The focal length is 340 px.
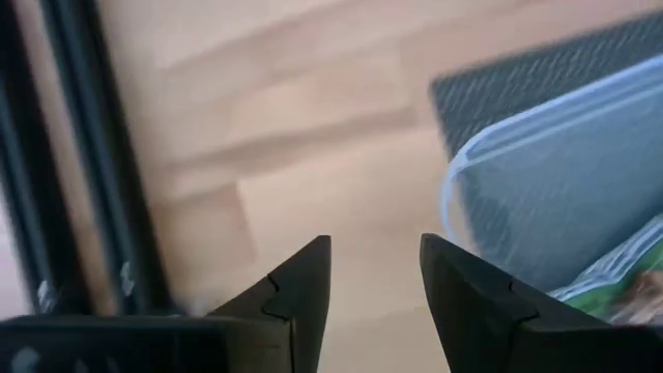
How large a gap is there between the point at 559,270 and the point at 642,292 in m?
0.040

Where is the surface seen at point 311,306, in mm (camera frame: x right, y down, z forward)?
(-5, 27, 77)

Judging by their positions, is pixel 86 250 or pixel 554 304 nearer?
pixel 554 304

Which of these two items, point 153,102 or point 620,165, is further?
point 153,102

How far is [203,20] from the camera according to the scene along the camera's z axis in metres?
0.190

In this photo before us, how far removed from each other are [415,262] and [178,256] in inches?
5.30

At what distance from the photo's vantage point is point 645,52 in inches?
6.45

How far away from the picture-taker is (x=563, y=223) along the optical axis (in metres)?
0.168

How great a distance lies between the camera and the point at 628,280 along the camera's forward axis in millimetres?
165

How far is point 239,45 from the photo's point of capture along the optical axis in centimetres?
18.8

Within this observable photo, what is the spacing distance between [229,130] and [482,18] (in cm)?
14.8

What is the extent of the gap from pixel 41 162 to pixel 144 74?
8.1 centimetres

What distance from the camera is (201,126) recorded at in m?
0.191

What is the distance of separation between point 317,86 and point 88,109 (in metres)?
0.133

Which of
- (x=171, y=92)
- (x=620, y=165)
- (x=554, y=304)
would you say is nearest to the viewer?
(x=554, y=304)

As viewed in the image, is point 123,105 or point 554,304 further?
point 123,105

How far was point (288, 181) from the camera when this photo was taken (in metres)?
0.186

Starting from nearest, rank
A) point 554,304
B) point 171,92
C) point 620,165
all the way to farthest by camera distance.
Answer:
point 554,304
point 620,165
point 171,92

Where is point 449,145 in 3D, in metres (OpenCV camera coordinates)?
(0.060, -0.023, 0.175)

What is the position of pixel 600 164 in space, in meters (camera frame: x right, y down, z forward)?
(0.133, -0.013, 0.167)

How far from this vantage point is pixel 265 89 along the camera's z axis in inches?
7.36

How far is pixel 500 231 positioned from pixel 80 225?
0.241 meters

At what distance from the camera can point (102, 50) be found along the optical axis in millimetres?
196
